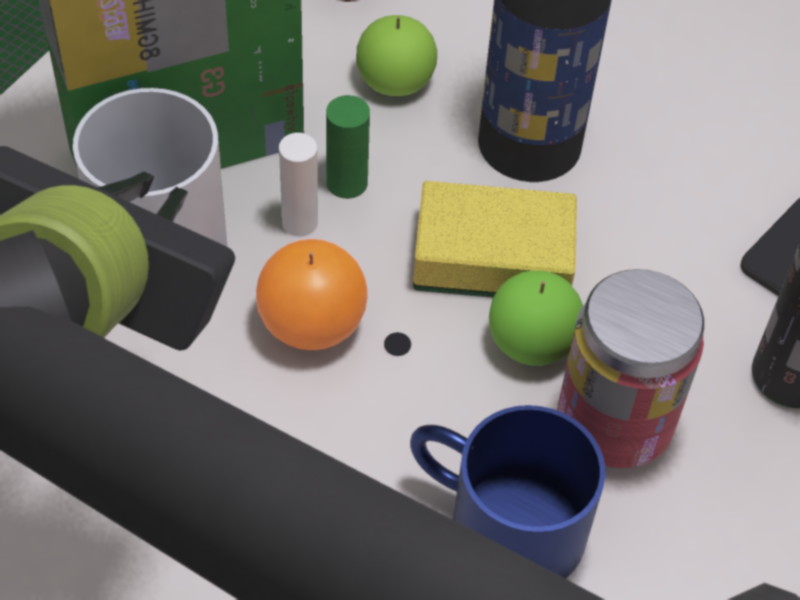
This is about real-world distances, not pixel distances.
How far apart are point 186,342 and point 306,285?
0.782 feet

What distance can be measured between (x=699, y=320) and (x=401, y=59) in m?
0.33

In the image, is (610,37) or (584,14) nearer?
(584,14)

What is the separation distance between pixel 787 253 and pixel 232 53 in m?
0.40

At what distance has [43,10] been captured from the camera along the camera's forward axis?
97.5cm

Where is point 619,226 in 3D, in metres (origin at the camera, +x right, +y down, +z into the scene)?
(0.154, -0.052, 1.080)

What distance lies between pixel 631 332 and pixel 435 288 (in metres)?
0.19

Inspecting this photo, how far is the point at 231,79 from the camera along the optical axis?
1029 millimetres

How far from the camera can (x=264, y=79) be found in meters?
1.04

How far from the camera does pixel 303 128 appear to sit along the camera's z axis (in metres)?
1.10

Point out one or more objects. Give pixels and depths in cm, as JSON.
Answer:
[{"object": "cylinder", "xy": [299, 184], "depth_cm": 101.9}, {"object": "mug", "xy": [523, 481], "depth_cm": 95.3}]

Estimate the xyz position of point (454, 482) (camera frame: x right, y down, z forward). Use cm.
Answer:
(3.3, 11.0, 92.9)

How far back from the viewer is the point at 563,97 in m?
1.03

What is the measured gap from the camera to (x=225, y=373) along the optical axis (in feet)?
3.27

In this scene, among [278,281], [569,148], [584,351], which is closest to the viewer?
[584,351]

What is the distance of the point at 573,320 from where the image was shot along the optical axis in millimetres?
974

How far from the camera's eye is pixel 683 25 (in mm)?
1200

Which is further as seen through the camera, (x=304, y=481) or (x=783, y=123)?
(x=783, y=123)
